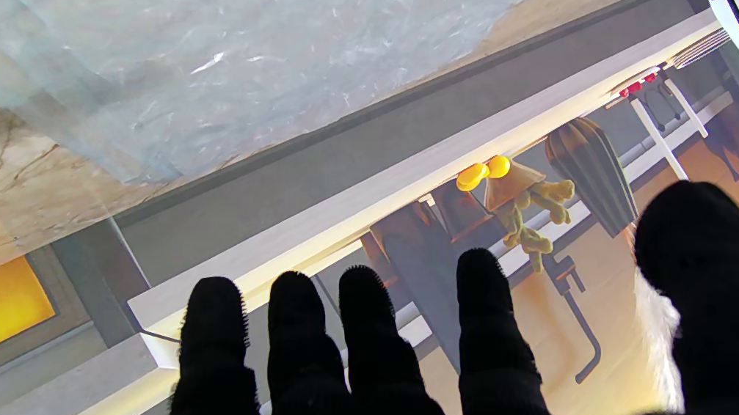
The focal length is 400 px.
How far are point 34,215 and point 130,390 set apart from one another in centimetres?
17.8

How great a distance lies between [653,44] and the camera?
0.739 meters

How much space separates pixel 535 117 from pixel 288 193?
38.8 centimetres

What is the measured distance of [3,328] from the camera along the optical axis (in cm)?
37.0

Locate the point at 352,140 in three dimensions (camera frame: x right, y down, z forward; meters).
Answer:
(-0.020, -0.084, 0.514)

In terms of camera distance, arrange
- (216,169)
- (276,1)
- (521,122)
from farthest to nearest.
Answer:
(521,122), (216,169), (276,1)

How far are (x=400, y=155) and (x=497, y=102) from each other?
187 mm

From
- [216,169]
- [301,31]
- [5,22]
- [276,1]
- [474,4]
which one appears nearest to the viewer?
[5,22]

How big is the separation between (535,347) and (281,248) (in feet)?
1.115

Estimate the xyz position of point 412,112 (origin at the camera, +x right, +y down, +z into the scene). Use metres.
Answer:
(0.060, -0.129, 0.549)

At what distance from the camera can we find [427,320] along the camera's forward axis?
0.466 meters

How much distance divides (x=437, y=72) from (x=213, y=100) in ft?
1.077

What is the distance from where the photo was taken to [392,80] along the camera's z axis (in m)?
0.452

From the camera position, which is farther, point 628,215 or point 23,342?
point 628,215

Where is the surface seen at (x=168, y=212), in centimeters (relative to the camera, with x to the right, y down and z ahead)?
(-20.8, 0.6, 43.6)

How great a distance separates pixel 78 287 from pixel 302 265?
0.208 m

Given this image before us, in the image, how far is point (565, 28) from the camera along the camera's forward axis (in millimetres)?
675

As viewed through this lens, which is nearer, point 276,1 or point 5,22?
point 5,22

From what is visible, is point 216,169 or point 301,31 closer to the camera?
point 301,31

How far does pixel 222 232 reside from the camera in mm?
443

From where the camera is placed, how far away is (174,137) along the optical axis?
0.298 m

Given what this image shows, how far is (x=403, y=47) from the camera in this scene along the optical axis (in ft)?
1.205

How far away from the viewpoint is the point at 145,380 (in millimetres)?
384
